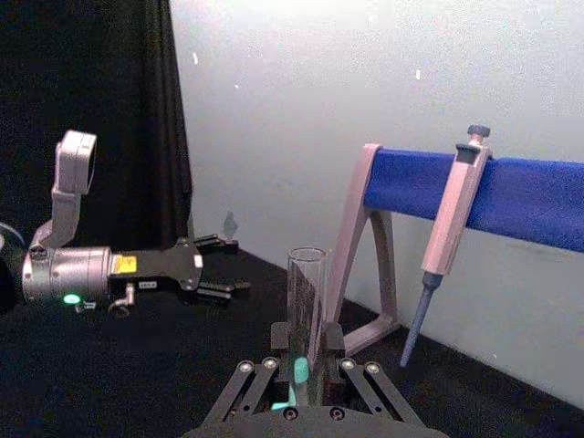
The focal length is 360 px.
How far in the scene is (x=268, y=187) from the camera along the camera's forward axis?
751 millimetres

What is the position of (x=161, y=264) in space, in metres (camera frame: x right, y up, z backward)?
(-0.143, -0.050, -0.399)

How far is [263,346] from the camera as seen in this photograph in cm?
48.3

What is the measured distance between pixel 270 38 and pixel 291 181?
0.882 feet

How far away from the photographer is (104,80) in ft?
2.911

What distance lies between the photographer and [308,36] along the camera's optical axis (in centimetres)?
59.8

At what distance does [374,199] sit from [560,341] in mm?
260

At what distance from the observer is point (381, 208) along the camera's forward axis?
0.401 m

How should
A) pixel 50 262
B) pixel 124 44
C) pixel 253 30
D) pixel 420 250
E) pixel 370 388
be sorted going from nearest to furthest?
pixel 370 388, pixel 50 262, pixel 420 250, pixel 253 30, pixel 124 44

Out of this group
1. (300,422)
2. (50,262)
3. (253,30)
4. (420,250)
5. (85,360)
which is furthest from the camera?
(253,30)

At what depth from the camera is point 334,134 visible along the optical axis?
59.4cm

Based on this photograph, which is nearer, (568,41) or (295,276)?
(295,276)

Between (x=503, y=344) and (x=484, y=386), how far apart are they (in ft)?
0.202

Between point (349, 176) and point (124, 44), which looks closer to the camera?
point (349, 176)

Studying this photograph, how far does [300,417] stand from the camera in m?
0.099

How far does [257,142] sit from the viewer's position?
2.472 ft

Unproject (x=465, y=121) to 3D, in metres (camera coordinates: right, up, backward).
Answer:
(0.215, 0.119, -0.435)

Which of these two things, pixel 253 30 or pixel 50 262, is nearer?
pixel 50 262

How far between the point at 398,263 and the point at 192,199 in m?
0.669

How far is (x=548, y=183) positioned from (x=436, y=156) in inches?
4.04

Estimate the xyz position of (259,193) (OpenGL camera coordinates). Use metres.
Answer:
(-0.065, 0.055, -0.779)

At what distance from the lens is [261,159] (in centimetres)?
75.3

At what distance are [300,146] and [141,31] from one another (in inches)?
23.41
